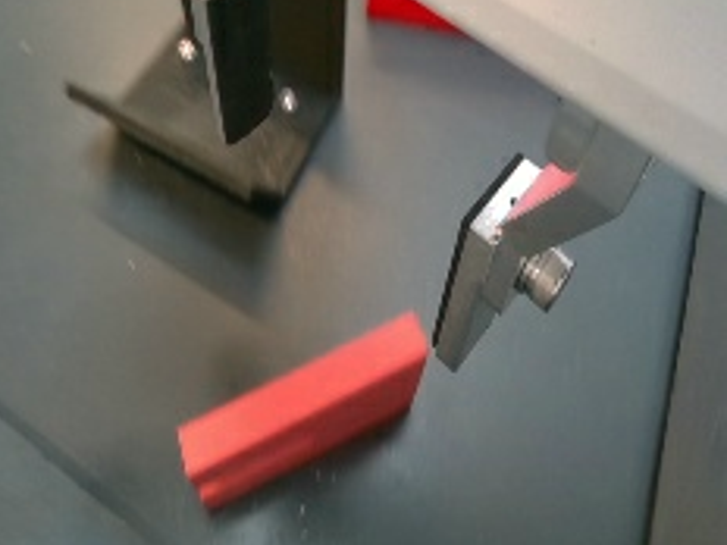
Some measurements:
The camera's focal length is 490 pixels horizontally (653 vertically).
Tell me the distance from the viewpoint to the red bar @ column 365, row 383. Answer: The camera is 19.2 cm from the red bar @ column 365, row 383.
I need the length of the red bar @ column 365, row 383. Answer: 9.8 cm end to end.
